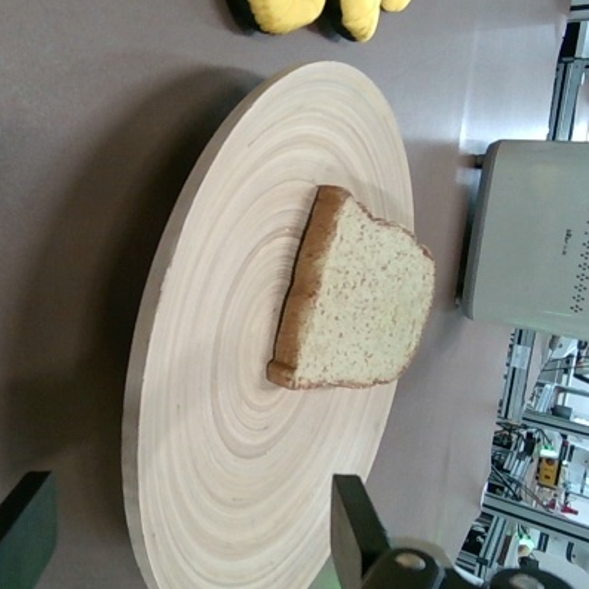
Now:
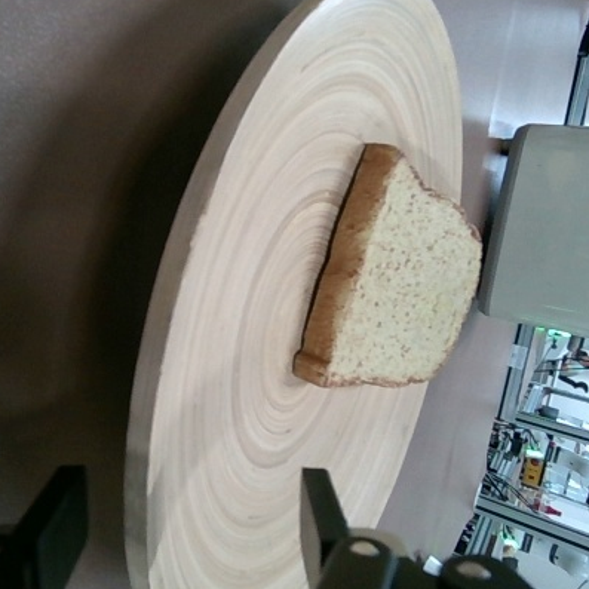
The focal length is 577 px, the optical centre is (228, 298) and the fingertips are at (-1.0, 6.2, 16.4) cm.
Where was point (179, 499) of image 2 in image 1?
[167, 477]
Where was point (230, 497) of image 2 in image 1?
[215, 481]
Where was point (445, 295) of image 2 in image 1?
[403, 307]
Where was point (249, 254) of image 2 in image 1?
[219, 285]
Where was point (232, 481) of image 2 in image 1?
[215, 468]
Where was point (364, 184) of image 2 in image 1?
[318, 220]
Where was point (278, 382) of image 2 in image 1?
[253, 386]
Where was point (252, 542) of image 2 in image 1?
[237, 520]
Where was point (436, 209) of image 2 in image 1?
[387, 235]
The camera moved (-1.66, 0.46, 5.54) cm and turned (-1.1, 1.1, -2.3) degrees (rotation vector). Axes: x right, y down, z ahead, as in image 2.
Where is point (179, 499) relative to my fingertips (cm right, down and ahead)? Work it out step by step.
Same point in image 1: (167, 477)
Lens distortion: small
Without the rotation = (167, 477) rotated by (1.1, -1.1, 2.3) degrees = (149, 463)
Shift in y = 463 - 499 = -36 px
Pixels from centre = 463 - 298 = 165 px
Depth = (focal length * move down - pixels from centre * move ahead) / shift = (577 * 0.46 - 165 * 5.54) / (-36) = (265.42 - 914.1) / (-36) = -648.68 / (-36) = 18.0 cm
Right of the camera = (x - centre x) * depth / focal length = (179 - 228) * 18.0 / 577 = -1.5 cm
Down from the camera = (y - centre y) * depth / focal length = (499 - 298) * 18.0 / 577 = 6.3 cm
From the fingertips = (right, down, depth) - fingertips = (-1.5, 6.3, 18.0) - (-1.0, 6.2, 16.4) = (-0.5, 0.1, 1.6) cm
Would the fingertips close on that exact spot? no
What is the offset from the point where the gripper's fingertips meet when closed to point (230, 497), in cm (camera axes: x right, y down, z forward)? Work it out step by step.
Same point in image 1: (215, 481)
Lens distortion: small
Without the rotation = (215, 481) rotated by (1.1, -1.1, 2.3) degrees = (197, 468)
Shift in x = 197 - 230 = -33 px
Pixels from centre = 197 - 228 = -31 px
Depth = (focal length * move right - pixels from centre * move ahead) / shift = (577 * (-1.66) - (-31) * 5.54) / (-33) = (-957.82 - (-171.74)) / (-33) = -786.08 / (-33) = 23.8 cm
Right of the camera = (x - centre x) * depth / focal length = (230 - 228) * 23.8 / 577 = 0.1 cm
Down from the camera = (y - centre y) * depth / focal length = (497 - 298) * 23.8 / 577 = 8.2 cm
From the fingertips = (right, down, depth) - fingertips = (0.1, 8.2, 23.8) - (-1.0, 6.2, 16.4) = (1.1, 2.0, 7.4) cm
Would the fingertips close on that exact spot? no
